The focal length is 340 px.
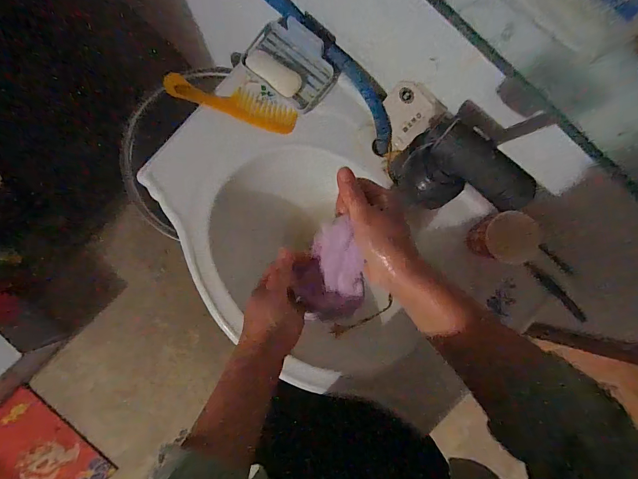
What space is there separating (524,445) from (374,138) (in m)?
0.416

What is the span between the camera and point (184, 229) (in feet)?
1.666

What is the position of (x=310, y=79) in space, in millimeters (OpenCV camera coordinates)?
(-14, -240, 519)

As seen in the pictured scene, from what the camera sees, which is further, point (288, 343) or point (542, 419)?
point (288, 343)

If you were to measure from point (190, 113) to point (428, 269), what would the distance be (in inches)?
17.43

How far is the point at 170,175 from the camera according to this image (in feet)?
1.653

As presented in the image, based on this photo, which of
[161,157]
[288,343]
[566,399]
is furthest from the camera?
[161,157]

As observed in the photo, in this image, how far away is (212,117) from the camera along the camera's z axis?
0.521 metres

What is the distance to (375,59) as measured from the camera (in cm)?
48.6

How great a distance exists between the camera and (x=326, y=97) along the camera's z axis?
519mm

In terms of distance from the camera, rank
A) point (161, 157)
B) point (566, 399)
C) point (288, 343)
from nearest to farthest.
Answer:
1. point (566, 399)
2. point (288, 343)
3. point (161, 157)

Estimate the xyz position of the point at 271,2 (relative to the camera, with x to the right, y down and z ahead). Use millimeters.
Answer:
(-70, -343, 500)

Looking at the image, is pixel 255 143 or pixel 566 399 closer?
pixel 566 399

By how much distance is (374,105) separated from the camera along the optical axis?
1.676 feet

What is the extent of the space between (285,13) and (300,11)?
0.021 metres

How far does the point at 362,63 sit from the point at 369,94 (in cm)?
4.3

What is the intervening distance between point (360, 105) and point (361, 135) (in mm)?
43

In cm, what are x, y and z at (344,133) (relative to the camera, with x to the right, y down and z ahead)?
(3.8, -16.5, 53.5)

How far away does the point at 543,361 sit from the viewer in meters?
0.318

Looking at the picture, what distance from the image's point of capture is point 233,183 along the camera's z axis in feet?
1.734

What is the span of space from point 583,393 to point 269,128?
48.5 centimetres

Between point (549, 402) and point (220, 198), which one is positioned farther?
point (220, 198)

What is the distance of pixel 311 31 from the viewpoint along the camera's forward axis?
0.505 m
